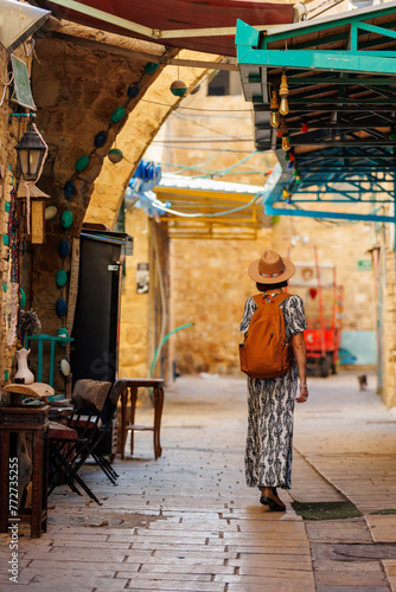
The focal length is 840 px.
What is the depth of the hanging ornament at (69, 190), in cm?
745.5
